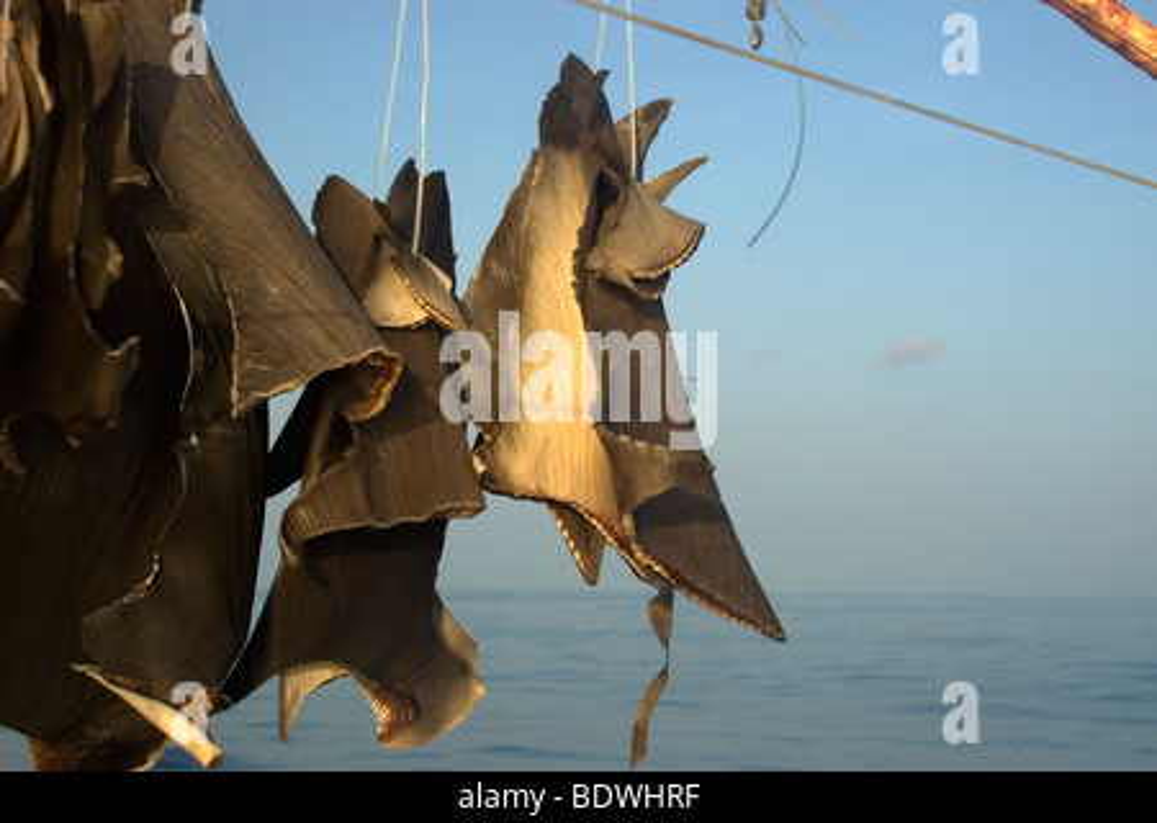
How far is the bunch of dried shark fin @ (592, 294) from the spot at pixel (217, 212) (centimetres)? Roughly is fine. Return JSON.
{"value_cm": 30}
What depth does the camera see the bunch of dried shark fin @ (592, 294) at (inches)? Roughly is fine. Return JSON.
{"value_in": 75}
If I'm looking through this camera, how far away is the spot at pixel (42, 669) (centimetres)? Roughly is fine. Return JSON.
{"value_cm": 199}
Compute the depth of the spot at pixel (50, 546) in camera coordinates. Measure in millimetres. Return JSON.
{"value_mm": 1931}
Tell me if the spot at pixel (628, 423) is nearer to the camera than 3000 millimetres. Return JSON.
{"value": true}
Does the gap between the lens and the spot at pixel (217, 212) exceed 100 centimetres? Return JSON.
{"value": true}
